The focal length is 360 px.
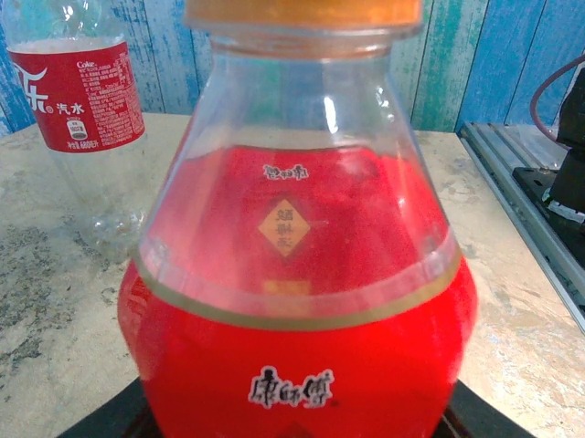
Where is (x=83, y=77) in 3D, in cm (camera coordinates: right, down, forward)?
(-13.2, -8.9, 22.1)

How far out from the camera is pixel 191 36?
2.087 ft

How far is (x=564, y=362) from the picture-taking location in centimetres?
23.3

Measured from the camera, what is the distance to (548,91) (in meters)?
0.593

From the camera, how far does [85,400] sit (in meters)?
0.207

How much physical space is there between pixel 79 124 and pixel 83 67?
37mm

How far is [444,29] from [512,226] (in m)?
0.370

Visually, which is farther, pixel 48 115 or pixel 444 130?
pixel 444 130

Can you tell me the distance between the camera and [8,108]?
22.50 inches

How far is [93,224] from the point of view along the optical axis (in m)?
0.302

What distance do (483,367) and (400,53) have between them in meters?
0.526

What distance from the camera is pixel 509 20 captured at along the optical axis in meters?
0.547

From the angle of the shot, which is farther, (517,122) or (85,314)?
(517,122)

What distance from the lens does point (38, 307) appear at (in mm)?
266

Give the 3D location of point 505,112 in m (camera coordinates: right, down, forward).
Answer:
(0.373, -0.189, 0.626)

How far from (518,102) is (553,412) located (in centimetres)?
56.7

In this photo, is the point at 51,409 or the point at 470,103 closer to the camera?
the point at 51,409

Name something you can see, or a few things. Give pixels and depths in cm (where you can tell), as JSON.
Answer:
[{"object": "red label", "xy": [78, 109], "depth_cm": 22.9}, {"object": "orange cap", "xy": [302, 11]}]
